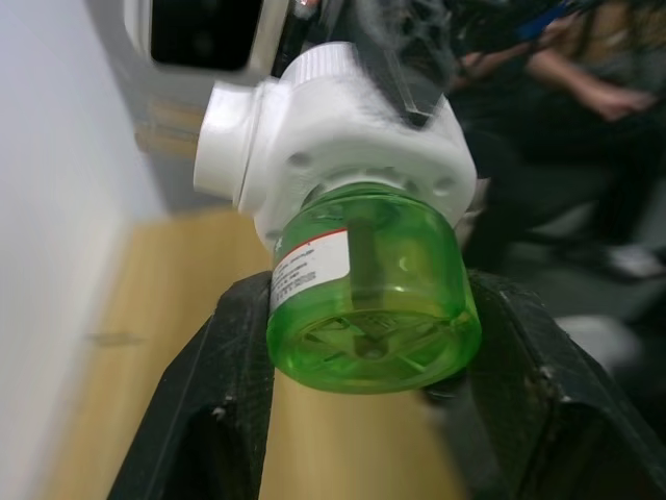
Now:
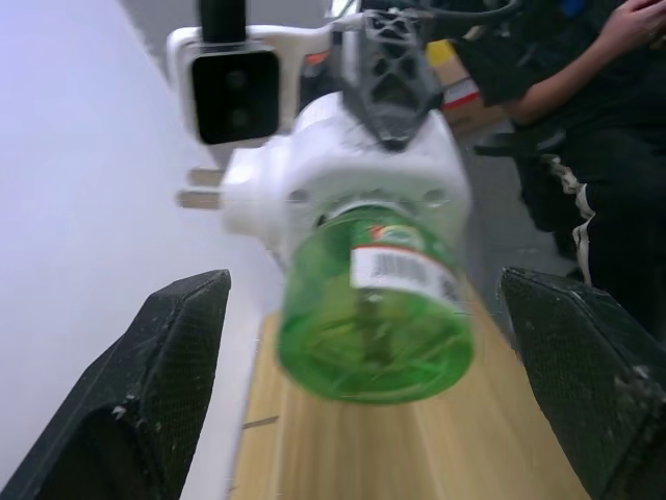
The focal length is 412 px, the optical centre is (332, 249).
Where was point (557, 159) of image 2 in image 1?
hidden
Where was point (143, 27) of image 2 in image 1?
out of view
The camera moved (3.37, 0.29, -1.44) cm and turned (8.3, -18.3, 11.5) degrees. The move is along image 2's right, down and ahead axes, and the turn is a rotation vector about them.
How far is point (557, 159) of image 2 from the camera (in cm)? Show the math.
Match in image 1: hidden, so can't triangulate
Depth by eye ≈ 93.5 cm
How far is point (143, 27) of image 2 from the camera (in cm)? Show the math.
Match in image 1: out of view, so can't triangulate
Depth by eye ≈ 57.0 cm
